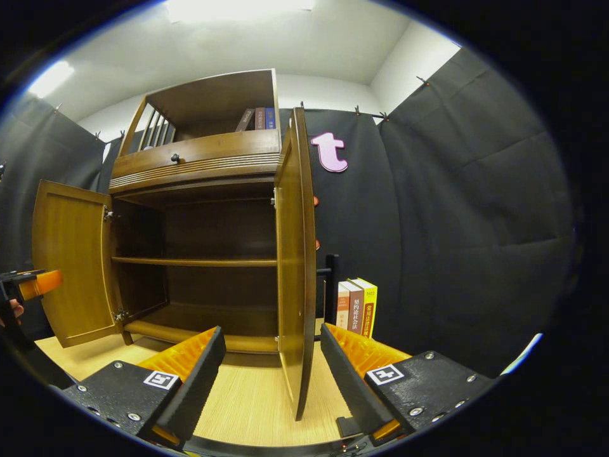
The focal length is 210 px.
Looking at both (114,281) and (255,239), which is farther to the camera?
(255,239)

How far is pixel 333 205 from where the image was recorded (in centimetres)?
109.1

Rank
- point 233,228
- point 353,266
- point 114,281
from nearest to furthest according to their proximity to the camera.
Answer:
point 114,281 → point 233,228 → point 353,266

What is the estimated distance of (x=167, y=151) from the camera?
1.544 ft

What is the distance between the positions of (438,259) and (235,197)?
3.351ft

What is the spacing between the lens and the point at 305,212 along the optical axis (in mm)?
192

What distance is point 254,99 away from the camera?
75.2 centimetres

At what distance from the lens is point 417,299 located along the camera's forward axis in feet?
3.113

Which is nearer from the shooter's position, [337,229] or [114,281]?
[114,281]

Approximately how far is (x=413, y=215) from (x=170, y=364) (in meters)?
1.205

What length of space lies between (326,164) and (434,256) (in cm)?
82.5

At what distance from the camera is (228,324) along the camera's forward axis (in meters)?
0.637

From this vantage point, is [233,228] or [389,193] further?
[389,193]

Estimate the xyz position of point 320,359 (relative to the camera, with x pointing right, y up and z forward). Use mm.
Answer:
(77, -487, 540)

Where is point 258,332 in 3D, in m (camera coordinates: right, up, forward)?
(-0.143, -0.403, 0.595)

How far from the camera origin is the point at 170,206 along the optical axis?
78.6cm

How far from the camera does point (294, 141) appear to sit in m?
0.226

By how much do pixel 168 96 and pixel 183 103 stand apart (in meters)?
0.101

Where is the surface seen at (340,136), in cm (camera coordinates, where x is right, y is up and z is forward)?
(25.0, 65.3, 115.5)

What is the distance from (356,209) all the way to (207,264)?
34.06 inches

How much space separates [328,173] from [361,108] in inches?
30.36

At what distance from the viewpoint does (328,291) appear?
235mm

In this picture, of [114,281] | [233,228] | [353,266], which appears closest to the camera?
[114,281]
